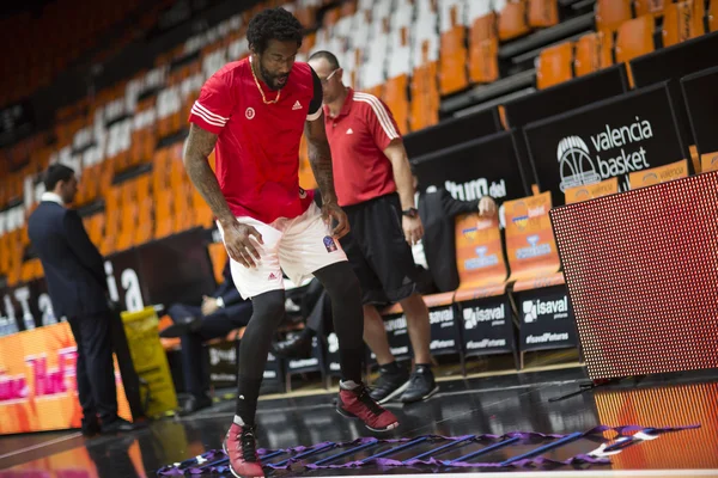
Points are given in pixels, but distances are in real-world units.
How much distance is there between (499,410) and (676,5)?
17.2ft

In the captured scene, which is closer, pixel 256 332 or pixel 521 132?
pixel 256 332

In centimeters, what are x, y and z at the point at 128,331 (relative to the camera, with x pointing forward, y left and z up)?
(721, 194, -78)

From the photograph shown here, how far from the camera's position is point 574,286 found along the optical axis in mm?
4148

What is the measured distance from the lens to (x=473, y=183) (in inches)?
244

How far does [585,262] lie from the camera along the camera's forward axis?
409 centimetres

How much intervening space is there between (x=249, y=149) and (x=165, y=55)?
52.3ft

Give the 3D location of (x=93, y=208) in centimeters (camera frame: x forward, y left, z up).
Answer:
(1666, 515, 59)

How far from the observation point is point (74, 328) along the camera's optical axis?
685cm

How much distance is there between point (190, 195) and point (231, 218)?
10.1 m

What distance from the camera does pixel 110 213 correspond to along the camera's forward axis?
1559 centimetres

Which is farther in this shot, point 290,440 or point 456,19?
point 456,19

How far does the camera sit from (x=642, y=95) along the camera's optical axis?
5.20m

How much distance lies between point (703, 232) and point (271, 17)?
2017mm

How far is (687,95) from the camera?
498 centimetres

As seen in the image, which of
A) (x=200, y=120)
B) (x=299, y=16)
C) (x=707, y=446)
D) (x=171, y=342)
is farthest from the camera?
(x=299, y=16)

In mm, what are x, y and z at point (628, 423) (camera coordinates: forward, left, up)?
(3240, -1020, -699)

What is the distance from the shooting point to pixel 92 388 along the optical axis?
679cm

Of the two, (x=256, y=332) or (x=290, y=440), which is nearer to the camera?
(x=256, y=332)

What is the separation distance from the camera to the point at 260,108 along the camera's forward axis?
12.2ft

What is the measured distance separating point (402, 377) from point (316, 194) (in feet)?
7.16

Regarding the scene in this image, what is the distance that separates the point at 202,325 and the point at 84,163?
11881mm

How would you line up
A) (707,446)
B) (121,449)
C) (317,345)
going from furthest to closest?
(317,345) → (121,449) → (707,446)
